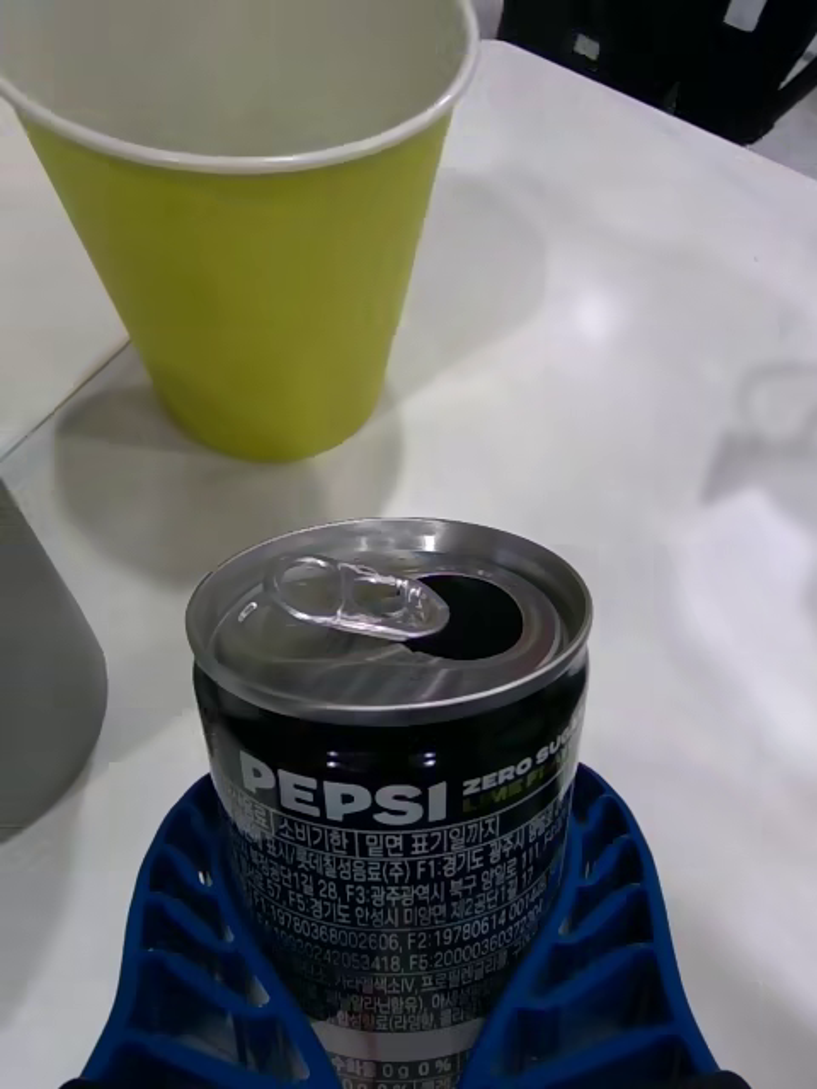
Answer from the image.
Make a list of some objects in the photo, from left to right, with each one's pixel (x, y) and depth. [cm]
- gray cup: [53, 676]; 28.3 cm
- yellow-green paper cup: [247, 184]; 23.9 cm
- black chair: [685, 58]; 156.8 cm

